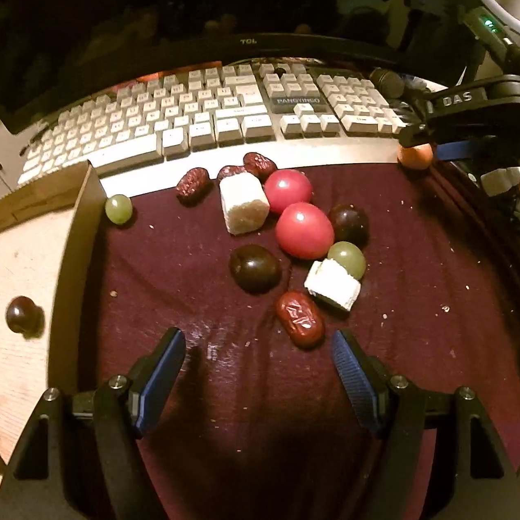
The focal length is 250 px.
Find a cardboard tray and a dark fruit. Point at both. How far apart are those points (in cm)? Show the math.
Cardboard tray: at (44, 262), depth ≈ 14.9 cm
Dark fruit: at (255, 269), depth ≈ 13.1 cm
Offset across the image ≈ 17.2 cm
Depth offset = 14.9 − 13.1 = 1.8 cm
Straight-line distance = √(offset across the image² + depth offset²) = √(17.2² + 1.8²) = 17.3 cm
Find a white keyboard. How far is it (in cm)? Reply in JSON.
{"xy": [185, 114], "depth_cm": 19.6}
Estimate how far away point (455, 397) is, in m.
0.059
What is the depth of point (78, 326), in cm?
12.4
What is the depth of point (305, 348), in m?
0.129
